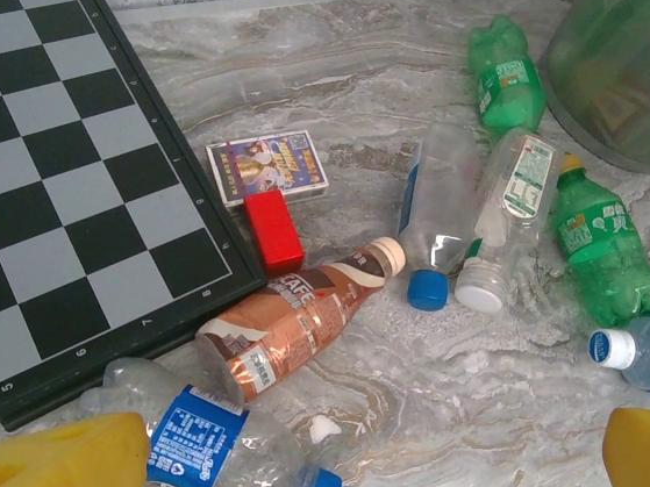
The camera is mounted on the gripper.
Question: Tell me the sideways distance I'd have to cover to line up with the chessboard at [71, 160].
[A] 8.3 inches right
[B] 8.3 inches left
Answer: B

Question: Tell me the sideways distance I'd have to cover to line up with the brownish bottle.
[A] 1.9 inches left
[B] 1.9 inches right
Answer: A

